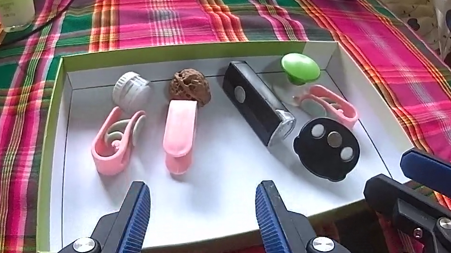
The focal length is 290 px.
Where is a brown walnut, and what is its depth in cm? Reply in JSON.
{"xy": [189, 87], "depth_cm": 20.3}
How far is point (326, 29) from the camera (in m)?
0.321
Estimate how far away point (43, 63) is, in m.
0.242
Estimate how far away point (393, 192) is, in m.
0.111
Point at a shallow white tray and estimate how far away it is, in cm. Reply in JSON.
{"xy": [51, 152], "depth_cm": 15.5}
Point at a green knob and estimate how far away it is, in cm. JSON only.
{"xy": [300, 68], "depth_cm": 21.8}
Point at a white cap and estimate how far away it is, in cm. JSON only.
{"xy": [131, 87], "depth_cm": 19.5}
